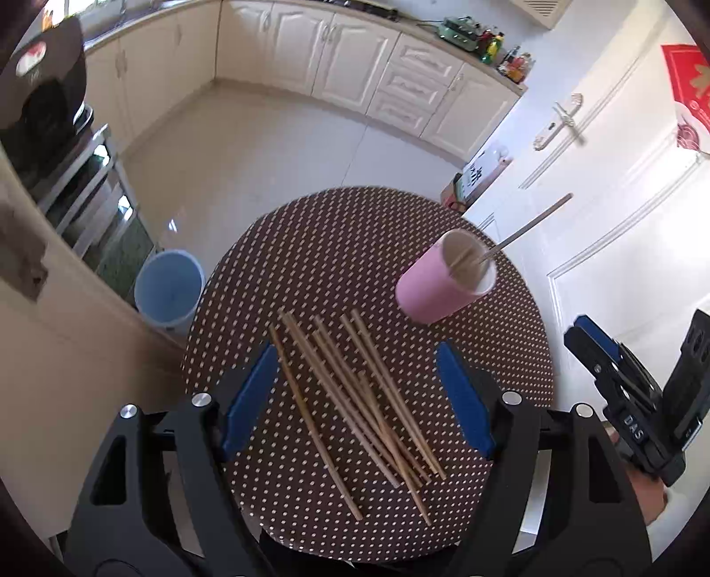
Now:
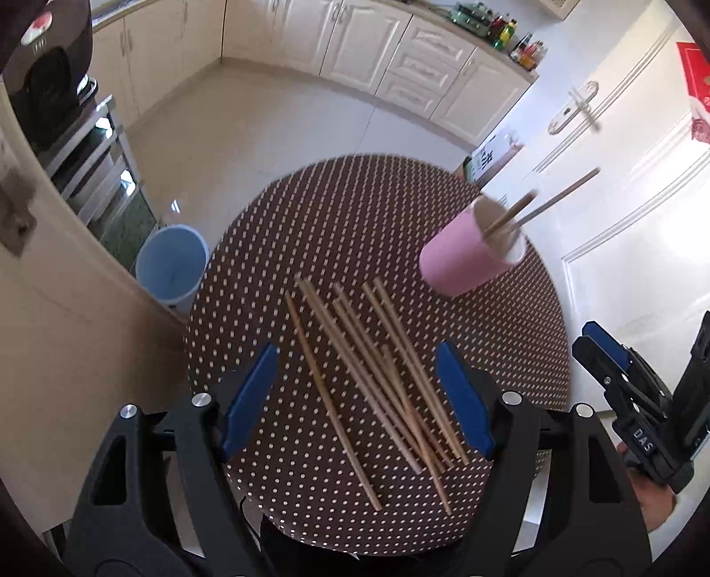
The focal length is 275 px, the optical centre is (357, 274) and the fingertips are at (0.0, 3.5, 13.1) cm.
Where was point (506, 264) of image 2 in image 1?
[476, 295]
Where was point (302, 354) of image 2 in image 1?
[286, 381]
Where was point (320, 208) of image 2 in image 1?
[302, 244]
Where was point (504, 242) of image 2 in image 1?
[477, 271]
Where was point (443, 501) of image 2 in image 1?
[423, 513]
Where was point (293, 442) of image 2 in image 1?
[279, 458]
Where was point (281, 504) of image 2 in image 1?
[270, 513]
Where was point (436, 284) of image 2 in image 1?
[412, 312]
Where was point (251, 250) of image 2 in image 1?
[239, 286]
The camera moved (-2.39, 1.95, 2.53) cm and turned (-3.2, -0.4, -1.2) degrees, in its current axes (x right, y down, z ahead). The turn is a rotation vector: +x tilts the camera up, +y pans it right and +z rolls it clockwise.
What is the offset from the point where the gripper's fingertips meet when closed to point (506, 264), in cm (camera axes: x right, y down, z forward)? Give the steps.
Match in image 1: (476, 295)
Lens distortion: too large to triangulate
Estimated depth ≈ 24.3 cm
Right of the camera ≈ 14.8 cm
Down from the camera ≈ -1.0 cm
Offset = (right, down, depth) - fingertips = (14.8, -1.0, 24.3) - (0.0, 3.5, 13.1) = (14.8, -4.5, 11.2) cm
Is that point where the fingertips would close? no
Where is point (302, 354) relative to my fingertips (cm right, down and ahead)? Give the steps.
Match in image 1: (286, 381)
Lens distortion: too large to triangulate
Estimated depth ≈ 25.4 cm
Right of the camera ≈ -5.3 cm
Down from the camera ≈ 7.8 cm
Offset = (right, down, depth) - fingertips = (-5.3, 7.8, 25.4) - (0.0, 3.5, 13.1) = (-5.3, 4.3, 12.3) cm
Is that point where the fingertips would close? no
